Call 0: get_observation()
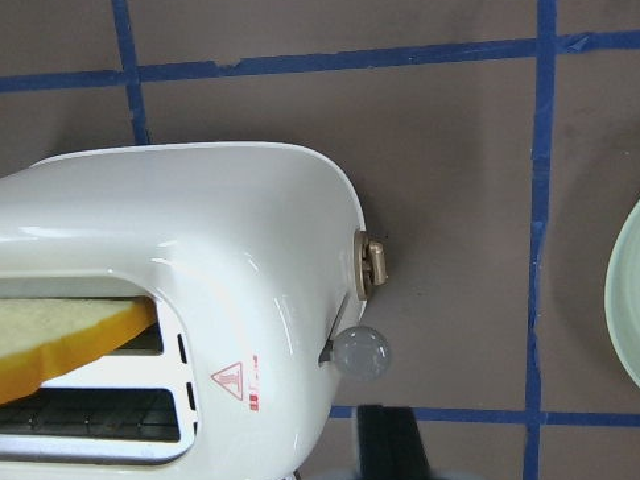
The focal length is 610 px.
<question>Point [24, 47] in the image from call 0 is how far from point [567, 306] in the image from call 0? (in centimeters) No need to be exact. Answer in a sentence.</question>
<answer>The distance from point [567, 306] in the image from call 0 to point [24, 47] in the image from call 0 is 38 cm.</answer>
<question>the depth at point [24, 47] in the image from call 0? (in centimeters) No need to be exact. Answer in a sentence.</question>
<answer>The estimated depth of point [24, 47] in the image from call 0 from the camera is 38 cm.</answer>
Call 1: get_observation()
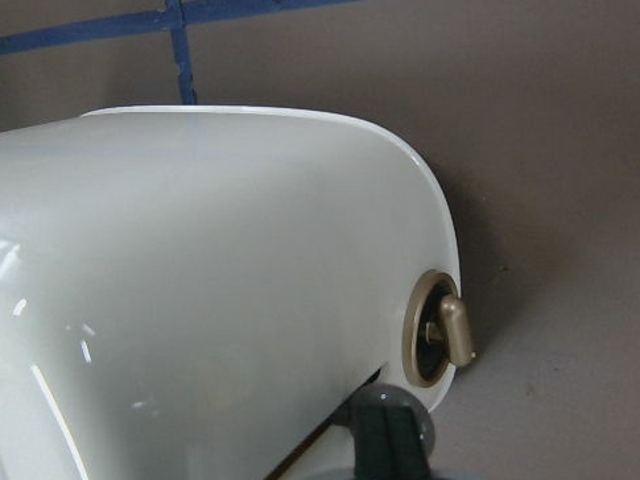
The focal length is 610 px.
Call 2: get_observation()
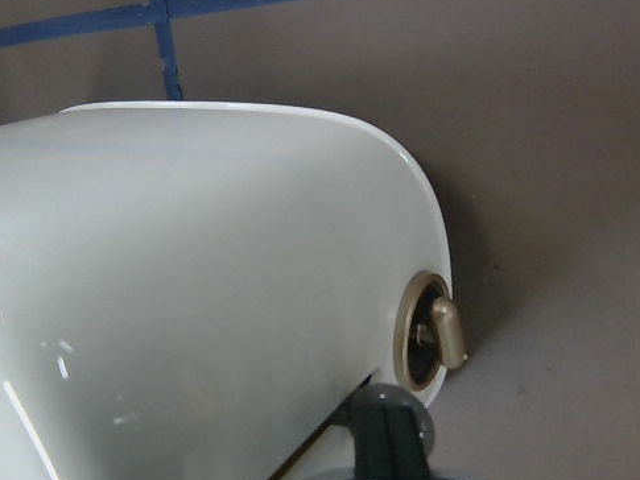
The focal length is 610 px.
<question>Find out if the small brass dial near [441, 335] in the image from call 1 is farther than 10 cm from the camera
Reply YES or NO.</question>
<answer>YES</answer>
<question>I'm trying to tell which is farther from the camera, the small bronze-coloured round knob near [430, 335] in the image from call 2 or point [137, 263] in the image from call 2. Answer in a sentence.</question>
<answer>As for the small bronze-coloured round knob near [430, 335] in the image from call 2 and point [137, 263] in the image from call 2, the farther away is the small bronze-coloured round knob near [430, 335] in the image from call 2.</answer>
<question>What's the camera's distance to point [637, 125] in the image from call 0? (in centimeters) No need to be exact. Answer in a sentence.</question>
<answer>In camera coordinates, point [637, 125] in the image from call 0 has a depth of 33 cm.</answer>
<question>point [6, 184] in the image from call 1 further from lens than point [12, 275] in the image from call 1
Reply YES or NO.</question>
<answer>YES</answer>
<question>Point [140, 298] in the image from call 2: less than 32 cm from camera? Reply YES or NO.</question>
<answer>YES</answer>
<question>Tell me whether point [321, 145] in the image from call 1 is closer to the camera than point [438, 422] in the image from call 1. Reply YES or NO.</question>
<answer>YES</answer>
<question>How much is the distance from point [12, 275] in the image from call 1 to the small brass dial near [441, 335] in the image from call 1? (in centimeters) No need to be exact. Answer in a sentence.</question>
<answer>The distance separating point [12, 275] in the image from call 1 and the small brass dial near [441, 335] in the image from call 1 is roughly 13 cm.</answer>
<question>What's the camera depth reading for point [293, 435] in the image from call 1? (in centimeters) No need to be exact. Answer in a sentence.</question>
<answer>The range from the camera to point [293, 435] in the image from call 1 is 15 cm.</answer>
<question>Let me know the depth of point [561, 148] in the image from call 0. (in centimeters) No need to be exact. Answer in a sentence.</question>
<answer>Point [561, 148] in the image from call 0 is at a depth of 35 cm.</answer>
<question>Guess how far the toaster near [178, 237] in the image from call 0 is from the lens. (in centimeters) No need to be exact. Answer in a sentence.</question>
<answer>The toaster near [178, 237] in the image from call 0 appears at a camera distance of 23 cm.</answer>
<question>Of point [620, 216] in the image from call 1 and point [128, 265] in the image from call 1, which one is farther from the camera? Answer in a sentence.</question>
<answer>Between point [128, 265] in the image from call 1 and point [620, 216] in the image from call 1, the object deeper in the scene is point [620, 216] in the image from call 1.</answer>
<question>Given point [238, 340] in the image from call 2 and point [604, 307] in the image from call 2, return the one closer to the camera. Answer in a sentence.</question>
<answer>Depth-wise, of point [238, 340] in the image from call 2 and point [604, 307] in the image from call 2, the nearer is point [238, 340] in the image from call 2.</answer>
